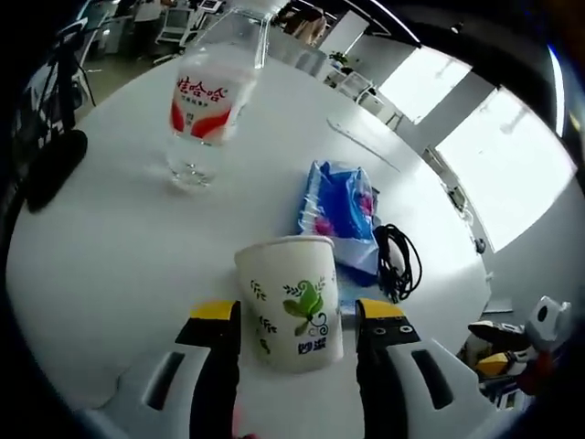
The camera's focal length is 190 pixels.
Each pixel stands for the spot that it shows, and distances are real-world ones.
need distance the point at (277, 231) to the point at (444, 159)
The point at (444, 159) lies at a distance from the point at (277, 231) of about 3065mm.

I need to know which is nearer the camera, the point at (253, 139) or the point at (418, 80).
Between the point at (253, 139) and the point at (418, 80), the one more in the foreground is the point at (253, 139).

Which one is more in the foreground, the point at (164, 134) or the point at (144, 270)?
The point at (164, 134) and the point at (144, 270) differ in depth, and the closer of them is the point at (144, 270).

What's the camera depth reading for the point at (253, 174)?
The point at (253, 174) has a depth from the camera of 212mm.

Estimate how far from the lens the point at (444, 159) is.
The camera is separated from the point at (444, 159) by 2153mm.

